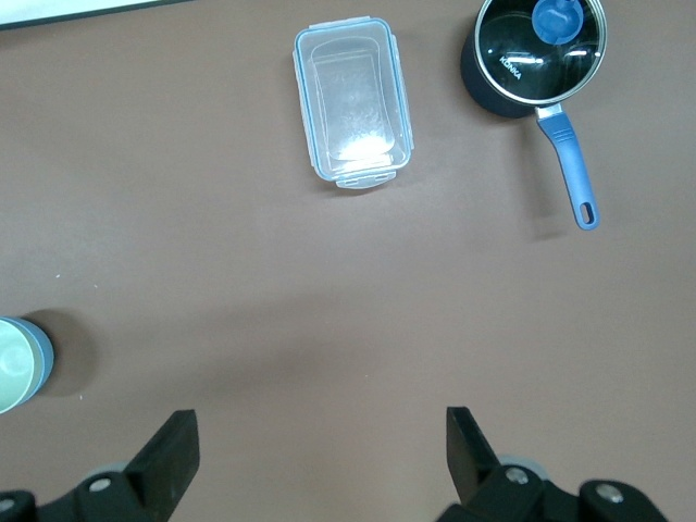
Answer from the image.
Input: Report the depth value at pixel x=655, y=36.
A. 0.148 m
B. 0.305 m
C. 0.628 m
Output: C
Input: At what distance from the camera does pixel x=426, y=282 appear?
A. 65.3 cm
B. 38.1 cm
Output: A
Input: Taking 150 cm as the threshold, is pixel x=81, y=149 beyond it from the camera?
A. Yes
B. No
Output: B
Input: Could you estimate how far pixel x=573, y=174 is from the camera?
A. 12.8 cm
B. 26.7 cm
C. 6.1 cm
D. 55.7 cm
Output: D
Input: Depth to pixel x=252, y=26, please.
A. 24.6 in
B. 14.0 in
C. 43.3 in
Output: A
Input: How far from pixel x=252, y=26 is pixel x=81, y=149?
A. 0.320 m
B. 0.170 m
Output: A
